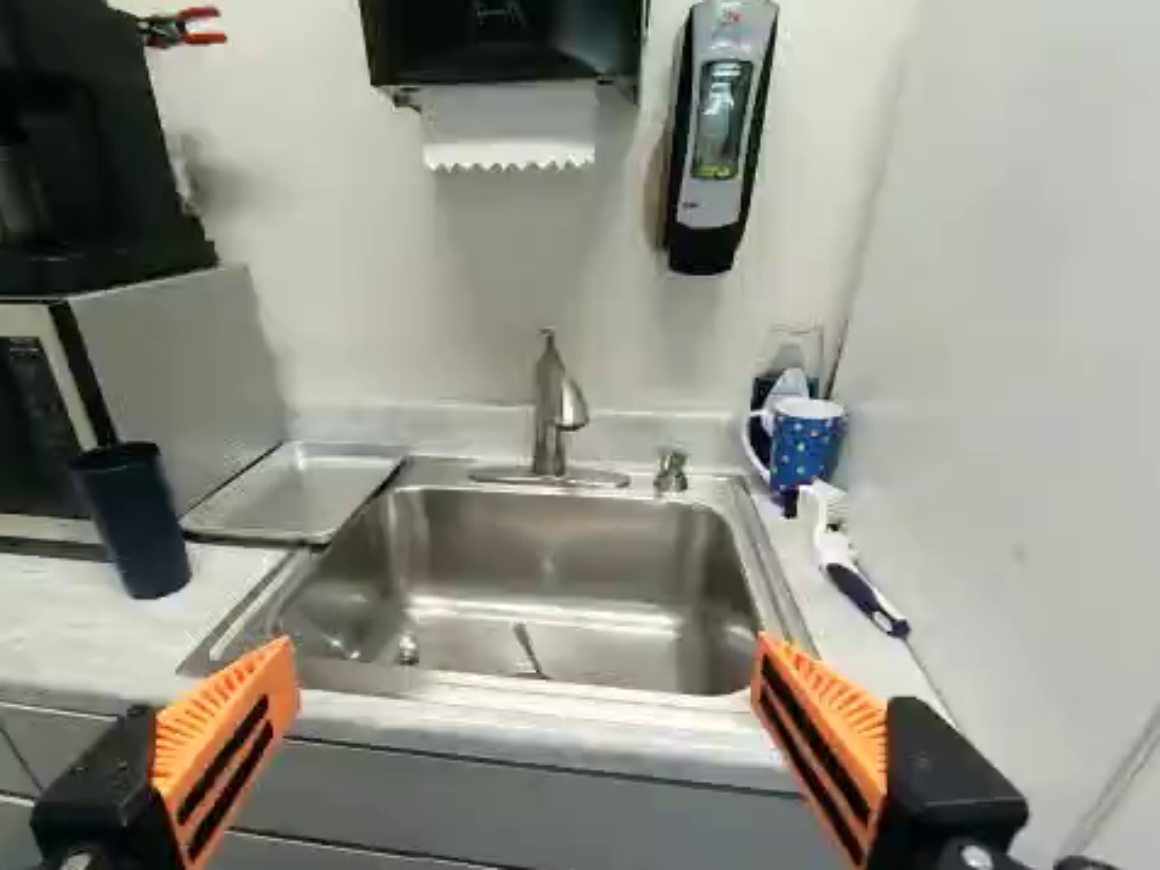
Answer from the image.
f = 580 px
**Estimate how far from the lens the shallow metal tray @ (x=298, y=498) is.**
roughly 89.0 centimeters

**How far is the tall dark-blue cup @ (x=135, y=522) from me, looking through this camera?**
roughly 61.7 centimeters

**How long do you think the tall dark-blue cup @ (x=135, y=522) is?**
roughly 18.3 centimeters

